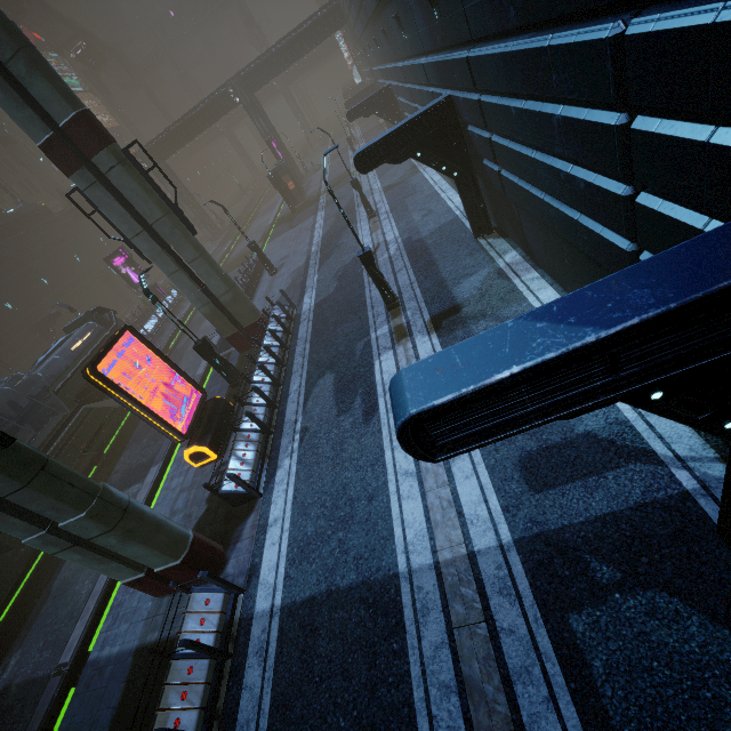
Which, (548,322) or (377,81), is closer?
(548,322)

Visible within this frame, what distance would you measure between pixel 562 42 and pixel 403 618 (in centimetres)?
918

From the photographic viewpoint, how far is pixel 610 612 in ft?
17.1

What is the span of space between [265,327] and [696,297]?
16389 millimetres

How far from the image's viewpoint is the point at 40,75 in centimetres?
1116

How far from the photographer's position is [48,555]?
1605 centimetres

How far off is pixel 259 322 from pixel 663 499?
14808 millimetres

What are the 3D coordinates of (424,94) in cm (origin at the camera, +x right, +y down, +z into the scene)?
(249, -1149, 1548)

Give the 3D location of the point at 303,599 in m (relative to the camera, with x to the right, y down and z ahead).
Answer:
(-1.30, 4.89, 7.66)

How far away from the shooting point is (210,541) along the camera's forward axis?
9.33 m

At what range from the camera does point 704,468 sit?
5836mm

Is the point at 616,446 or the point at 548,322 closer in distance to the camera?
the point at 548,322

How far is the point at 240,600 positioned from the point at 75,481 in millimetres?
4343

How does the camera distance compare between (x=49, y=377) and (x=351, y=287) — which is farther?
(x=49, y=377)

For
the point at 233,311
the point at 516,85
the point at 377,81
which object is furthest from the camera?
the point at 377,81

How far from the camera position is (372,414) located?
10.5 meters

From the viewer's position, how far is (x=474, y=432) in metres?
3.05

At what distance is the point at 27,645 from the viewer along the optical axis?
12.6 metres

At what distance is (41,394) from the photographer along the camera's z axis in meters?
19.8

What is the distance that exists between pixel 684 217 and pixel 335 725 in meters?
8.77

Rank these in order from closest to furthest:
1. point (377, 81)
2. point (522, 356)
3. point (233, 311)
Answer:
point (522, 356) < point (233, 311) < point (377, 81)

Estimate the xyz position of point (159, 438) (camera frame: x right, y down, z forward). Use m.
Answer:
(-10.58, 3.72, 18.77)

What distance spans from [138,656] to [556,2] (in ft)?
48.7
